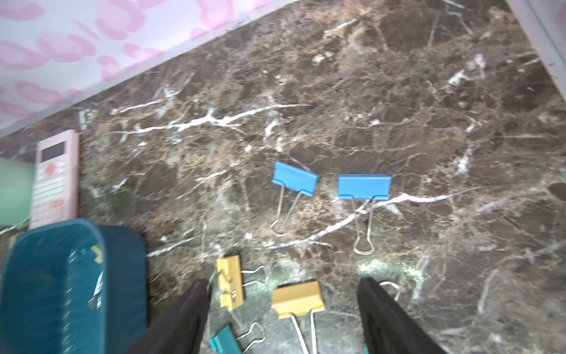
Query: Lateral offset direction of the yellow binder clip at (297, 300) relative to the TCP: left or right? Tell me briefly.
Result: Looks like right.
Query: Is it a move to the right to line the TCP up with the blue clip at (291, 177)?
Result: yep
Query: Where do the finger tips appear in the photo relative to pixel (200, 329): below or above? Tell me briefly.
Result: In the photo, the finger tips are above pixel (200, 329).
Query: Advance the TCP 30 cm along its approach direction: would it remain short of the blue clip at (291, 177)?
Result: nope
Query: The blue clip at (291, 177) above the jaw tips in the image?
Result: Yep.
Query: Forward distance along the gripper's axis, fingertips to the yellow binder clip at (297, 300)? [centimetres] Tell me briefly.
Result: About 6.6 cm along the axis.
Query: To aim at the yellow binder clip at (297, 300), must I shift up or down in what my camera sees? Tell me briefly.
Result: In the picture, down.
